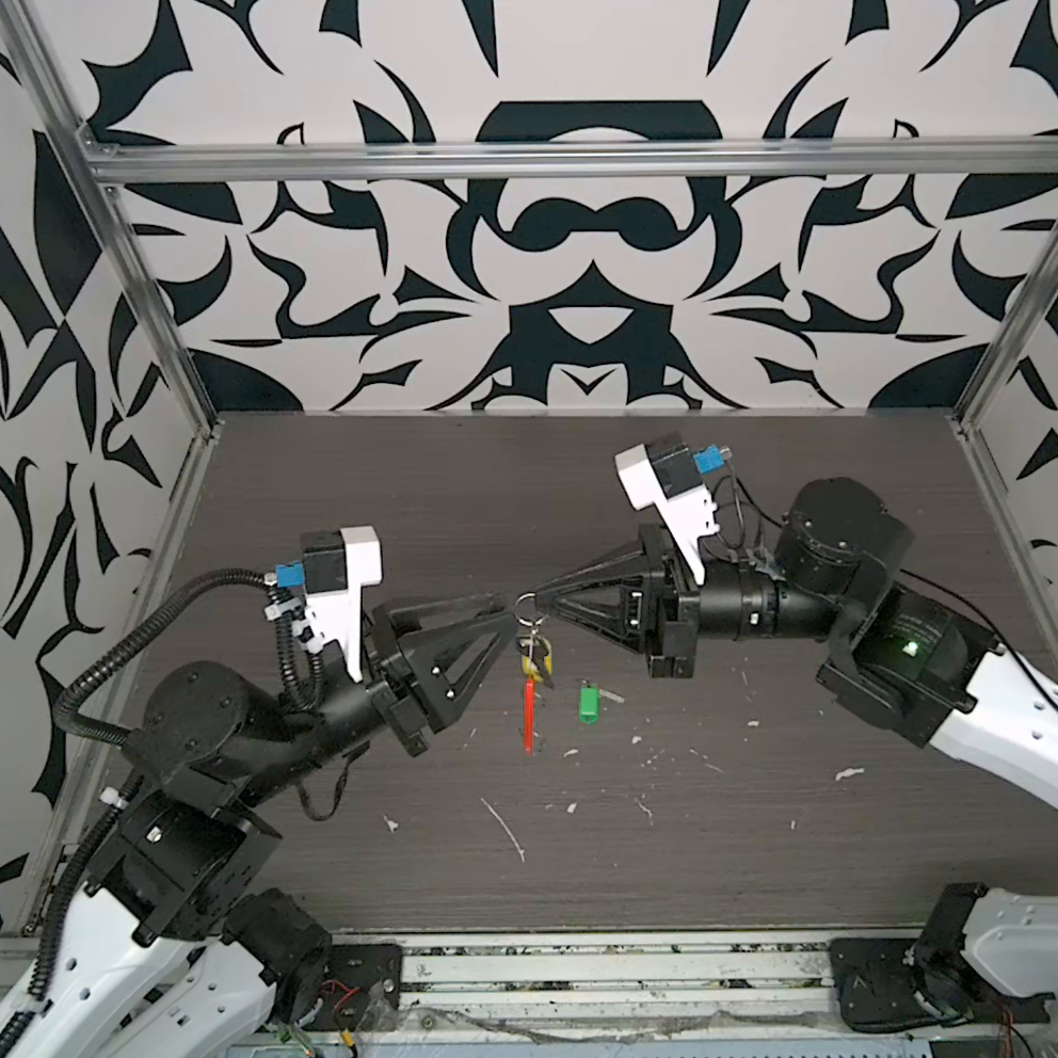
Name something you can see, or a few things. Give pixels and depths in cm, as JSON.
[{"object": "aluminium front rail", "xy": [539, 980], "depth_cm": 76.1}]
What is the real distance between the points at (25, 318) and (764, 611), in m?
0.836
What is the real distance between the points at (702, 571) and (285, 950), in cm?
46.2
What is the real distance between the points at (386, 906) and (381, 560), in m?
0.471
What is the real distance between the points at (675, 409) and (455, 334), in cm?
36.6
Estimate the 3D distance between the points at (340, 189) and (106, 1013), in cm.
87.0
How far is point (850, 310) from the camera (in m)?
1.149
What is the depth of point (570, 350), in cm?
117.9
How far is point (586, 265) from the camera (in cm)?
108.4
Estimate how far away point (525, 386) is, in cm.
123.7
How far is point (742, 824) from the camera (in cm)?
85.1
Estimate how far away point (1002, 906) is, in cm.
63.5
